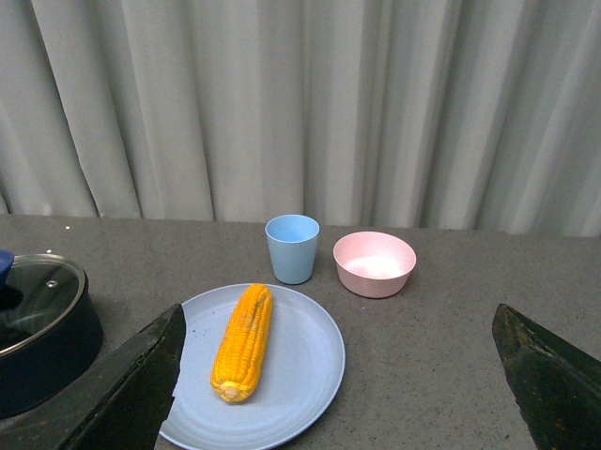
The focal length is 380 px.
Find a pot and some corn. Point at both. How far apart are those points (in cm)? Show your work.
Pot: at (51, 328), depth ≈ 36.4 cm
Corn: at (238, 360), depth ≈ 37.3 cm
Gap across the image ≈ 18.7 cm
Depth gap = 37.3 - 36.4 = 0.9 cm
Distance = √(gap across the image² + depth gap²) = √(18.7² + 0.9²) = 18.7 cm
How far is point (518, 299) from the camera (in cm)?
53.3
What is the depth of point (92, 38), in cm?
56.3
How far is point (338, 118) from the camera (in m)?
0.62
